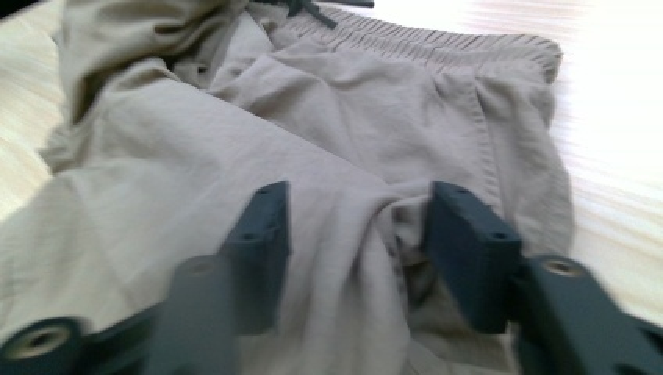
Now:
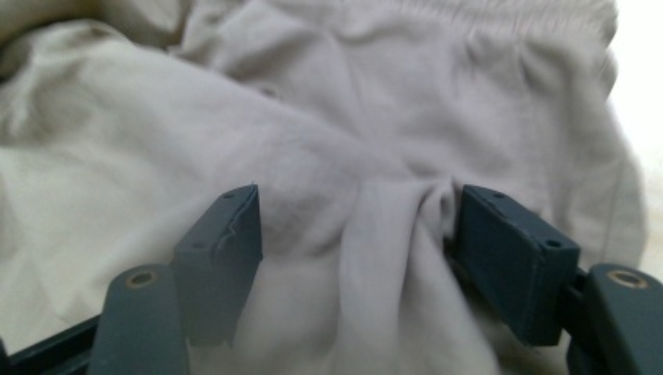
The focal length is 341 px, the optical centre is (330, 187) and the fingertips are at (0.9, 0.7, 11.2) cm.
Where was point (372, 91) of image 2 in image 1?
[359, 124]
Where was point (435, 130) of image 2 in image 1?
[409, 152]
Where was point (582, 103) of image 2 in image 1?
[524, 126]
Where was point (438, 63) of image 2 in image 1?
[411, 98]
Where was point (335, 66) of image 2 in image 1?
[328, 106]
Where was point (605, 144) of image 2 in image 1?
[543, 158]
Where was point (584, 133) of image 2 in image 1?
[527, 149]
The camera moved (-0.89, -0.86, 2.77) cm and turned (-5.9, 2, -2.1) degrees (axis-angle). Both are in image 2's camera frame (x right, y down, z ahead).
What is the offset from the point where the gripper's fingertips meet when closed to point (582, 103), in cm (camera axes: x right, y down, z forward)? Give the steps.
Match in image 1: (524, 126)
Lens distortion: small
Corrected for the turn = (524, 126) rotated by (5.9, -2, 2.1) degrees = (515, 98)
Parallax in x = 515 − 582 = -67 px
Pixels from centre = 515 − 330 = 185 px
Depth = (focal length × move right − pixels from centre × move ahead) / parallax = (341 × (-0.89) − 185 × 2.77) / (-67) = (-303.49 − 512.45) / (-67) = -815.94 / (-67) = 12.2 cm
Right of the camera = (x − centre x) × depth / focal length = (582 − 330) × 12.2 / 341 = 9.0 cm
Down from the camera = (y − centre y) × depth / focal length = (103 − 187) × 12.2 / 341 = -3.0 cm
From the fingertips = (right, down, depth) − fingertips = (9.0, -3.0, 12.2) − (0.9, 0.7, 11.2) = (8.1, -3.7, 1.0) cm
Would the fingertips close on that exact spot? no
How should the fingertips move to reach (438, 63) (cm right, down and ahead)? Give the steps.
Match in image 1: (411, 98)
Lens distortion: small
Corrected for the turn = (411, 98) rotated by (5.9, -2, 2.1) degrees = (405, 63)
Parallax in x = 405 − 438 = -33 px
Pixels from centre = 405 − 330 = 75 px
Depth = (focal length × move right − pixels from centre × move ahead) / parallax = (341 × (-0.89) − 75 × 2.77) / (-33) = (-303.49 − 207.75) / (-33) = -511.24 / (-33) = 15.5 cm
Right of the camera = (x − centre x) × depth / focal length = (438 − 330) × 15.5 / 341 = 4.9 cm
Down from the camera = (y − centre y) × depth / focal length = (63 − 187) × 15.5 / 341 = -5.6 cm
From the fingertips = (right, down, depth) − fingertips = (4.9, -5.6, 15.5) − (0.9, 0.7, 11.2) = (4.0, -6.3, 4.3) cm
Would the fingertips close on that exact spot? no
